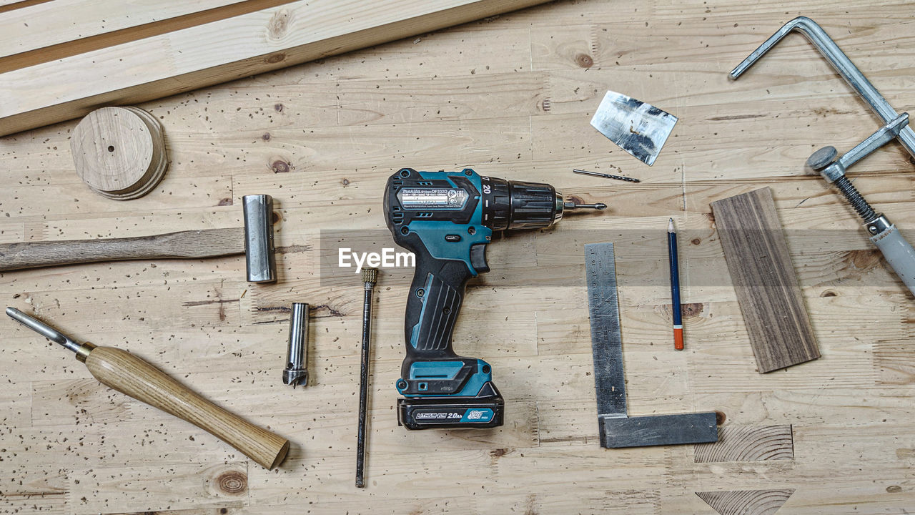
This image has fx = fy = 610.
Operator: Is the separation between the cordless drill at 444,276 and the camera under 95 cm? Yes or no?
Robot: Yes
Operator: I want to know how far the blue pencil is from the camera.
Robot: About 48.0 cm from the camera.
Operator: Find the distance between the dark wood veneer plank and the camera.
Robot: Depth: 47.9 cm.
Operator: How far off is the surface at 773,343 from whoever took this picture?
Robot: Depth: 47.6 cm.
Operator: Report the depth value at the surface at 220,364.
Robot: 48.8 cm, roughly.
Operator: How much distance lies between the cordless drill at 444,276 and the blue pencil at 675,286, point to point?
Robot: It comes to 18.5 cm.
